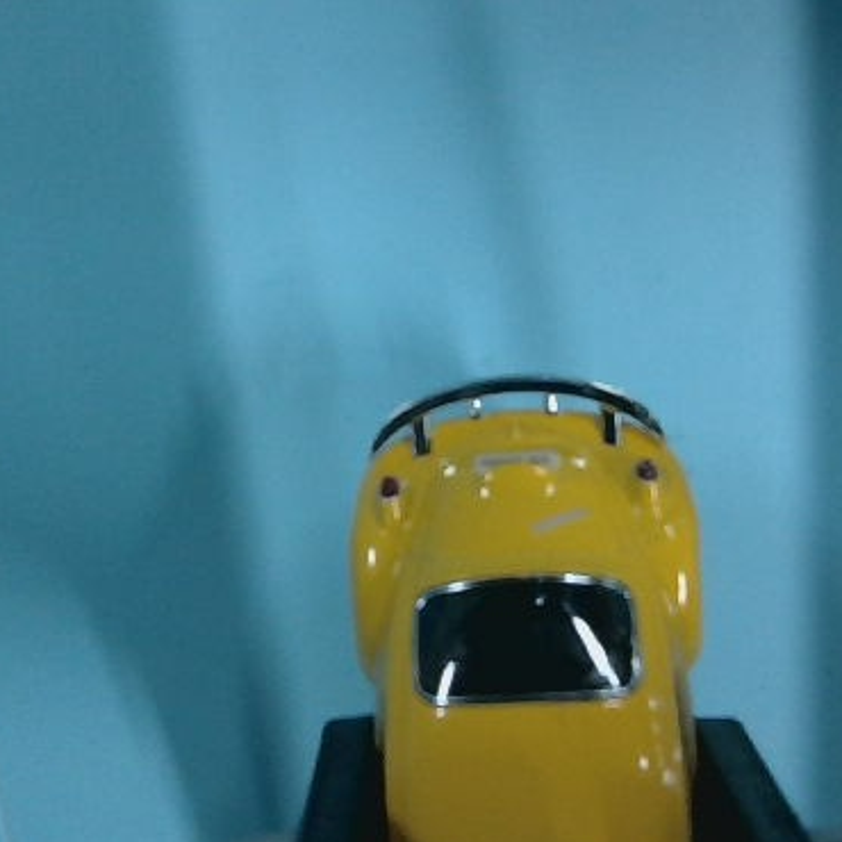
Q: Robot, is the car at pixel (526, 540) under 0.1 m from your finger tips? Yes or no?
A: Yes.
